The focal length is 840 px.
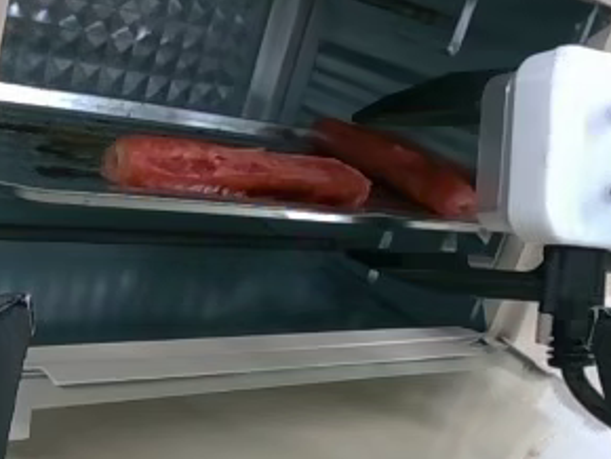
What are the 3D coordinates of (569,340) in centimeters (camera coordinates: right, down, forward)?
(7.9, 3.4, 25.2)

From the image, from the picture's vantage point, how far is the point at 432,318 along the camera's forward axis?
0.40 metres

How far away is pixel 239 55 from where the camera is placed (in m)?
0.50

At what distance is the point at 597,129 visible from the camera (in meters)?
0.22

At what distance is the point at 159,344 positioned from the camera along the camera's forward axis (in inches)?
10.03

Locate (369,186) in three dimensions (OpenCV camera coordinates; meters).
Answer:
(0.029, -0.019, 0.384)

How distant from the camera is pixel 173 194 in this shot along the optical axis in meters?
0.31

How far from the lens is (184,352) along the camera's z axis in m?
0.25

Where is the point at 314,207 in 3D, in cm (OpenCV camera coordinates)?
(0.3, -0.9, 34.5)

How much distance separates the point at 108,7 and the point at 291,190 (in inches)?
6.67

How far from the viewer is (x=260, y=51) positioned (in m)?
0.51

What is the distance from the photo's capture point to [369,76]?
0.47 meters

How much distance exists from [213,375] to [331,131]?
0.23m

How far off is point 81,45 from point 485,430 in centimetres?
28.7

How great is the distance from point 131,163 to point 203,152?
0.03 meters

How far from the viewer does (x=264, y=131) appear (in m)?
0.49

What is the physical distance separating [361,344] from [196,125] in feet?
0.73
